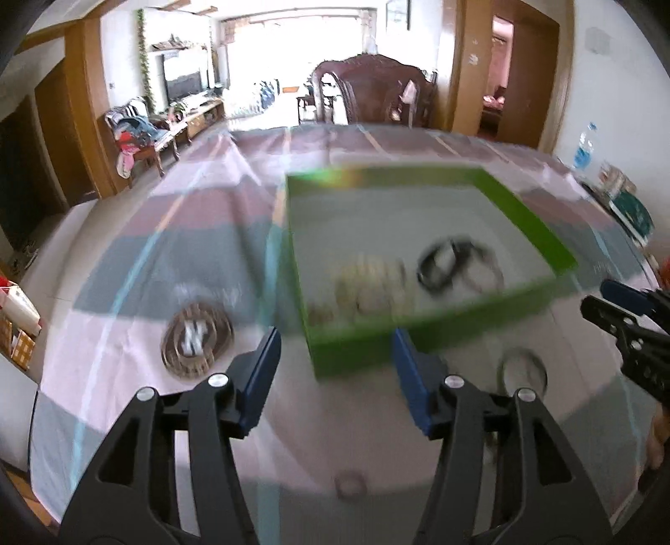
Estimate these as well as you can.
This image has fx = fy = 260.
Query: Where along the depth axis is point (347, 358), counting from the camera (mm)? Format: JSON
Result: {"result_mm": 155}
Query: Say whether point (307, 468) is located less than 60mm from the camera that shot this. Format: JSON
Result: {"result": false}
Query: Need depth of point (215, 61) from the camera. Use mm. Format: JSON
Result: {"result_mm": 3630}
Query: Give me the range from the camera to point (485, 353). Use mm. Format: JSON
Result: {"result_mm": 196}
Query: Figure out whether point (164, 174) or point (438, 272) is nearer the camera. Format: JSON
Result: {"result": "point (438, 272)"}
